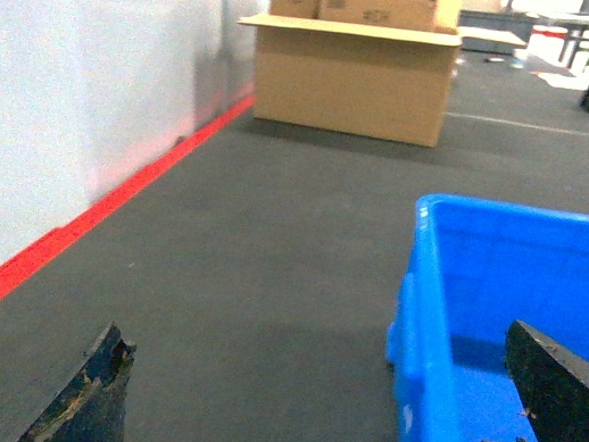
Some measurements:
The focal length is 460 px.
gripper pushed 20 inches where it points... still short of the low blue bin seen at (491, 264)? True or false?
False.
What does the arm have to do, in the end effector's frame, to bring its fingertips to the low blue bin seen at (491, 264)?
Right by 200 millimeters; down by 177 millimeters; forward by 290 millimeters.
